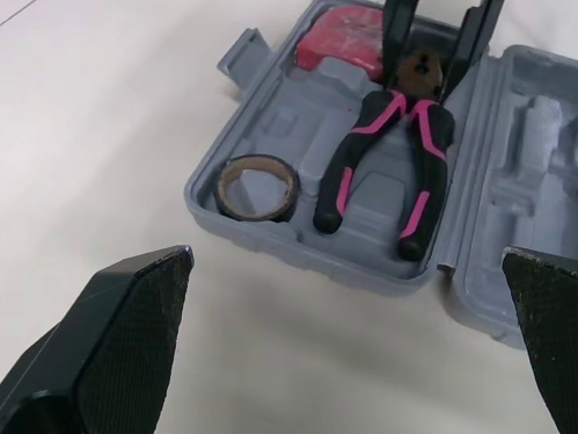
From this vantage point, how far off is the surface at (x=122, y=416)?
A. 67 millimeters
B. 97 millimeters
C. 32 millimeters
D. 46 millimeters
A. 67 millimeters
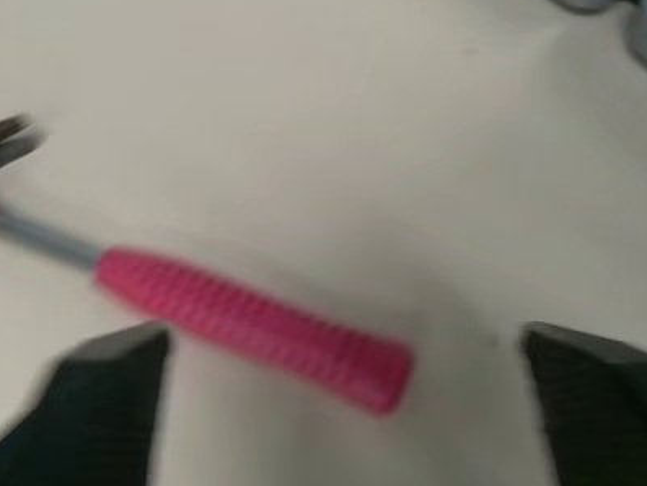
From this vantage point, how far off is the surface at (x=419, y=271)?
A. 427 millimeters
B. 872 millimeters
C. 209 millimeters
C. 209 millimeters
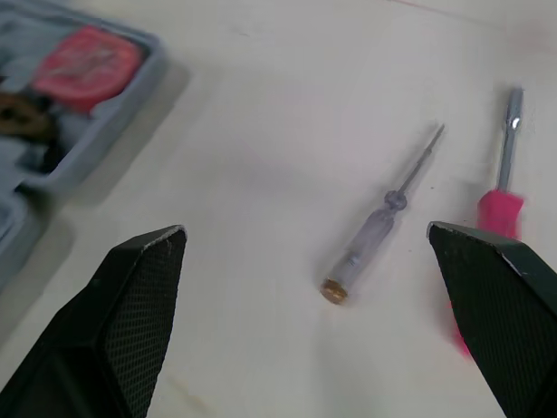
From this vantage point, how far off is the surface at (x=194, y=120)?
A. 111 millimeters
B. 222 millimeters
B. 222 millimeters
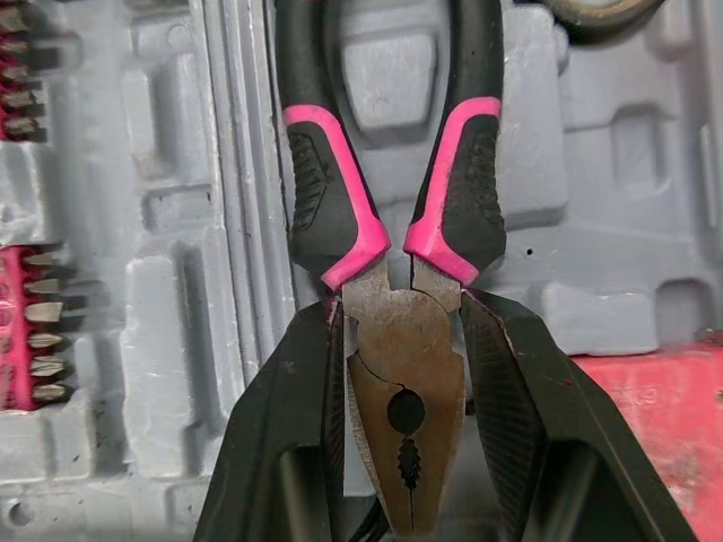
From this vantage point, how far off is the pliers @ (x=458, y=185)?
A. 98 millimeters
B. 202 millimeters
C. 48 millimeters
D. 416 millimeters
A. 98 millimeters
